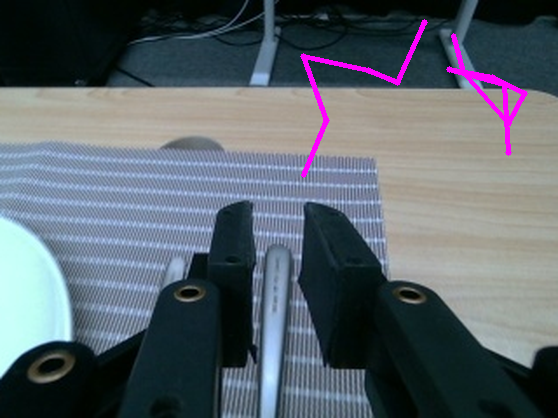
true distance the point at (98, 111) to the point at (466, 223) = 26 cm
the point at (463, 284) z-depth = 18 cm
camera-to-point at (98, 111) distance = 28 cm
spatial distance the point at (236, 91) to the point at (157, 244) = 15 cm
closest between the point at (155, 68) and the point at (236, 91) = the point at (236, 91)
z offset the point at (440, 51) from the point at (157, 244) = 135 cm
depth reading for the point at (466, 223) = 21 cm
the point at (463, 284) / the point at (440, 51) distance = 161 cm
